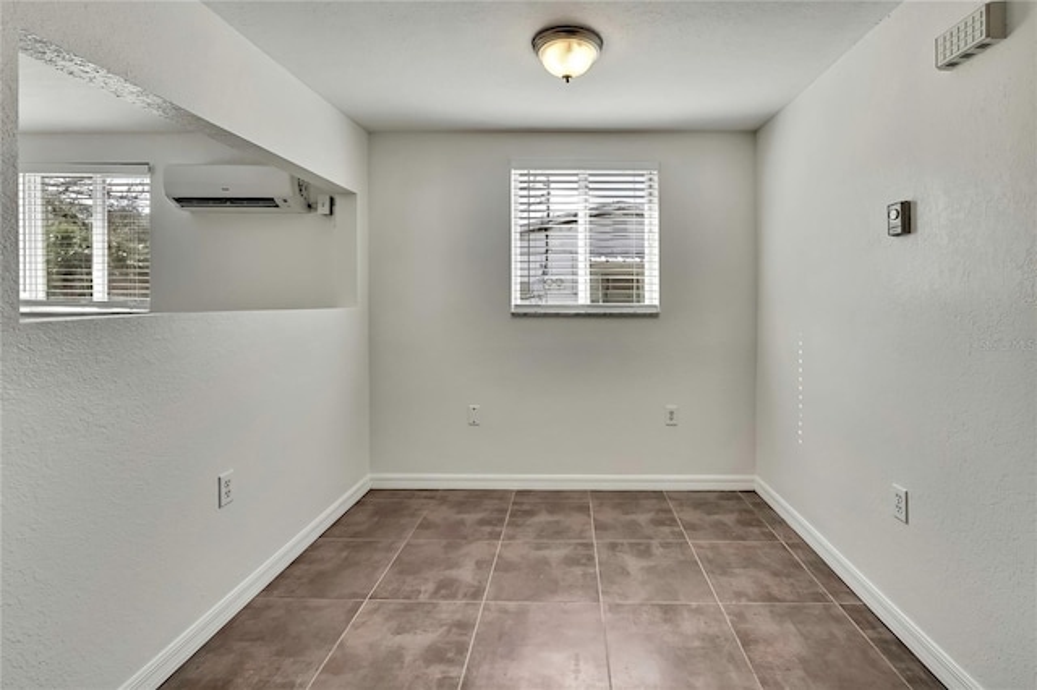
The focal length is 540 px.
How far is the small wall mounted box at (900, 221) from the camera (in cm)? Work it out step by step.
Opposite edges: (899, 201), (899, 236)
True size: about 13.2 cm
Apparent size = 236 - 201 = 35 px
Distance from the camera = focal length * true size / apparent size = 540 * 13.2 / 35 = 203.7 cm
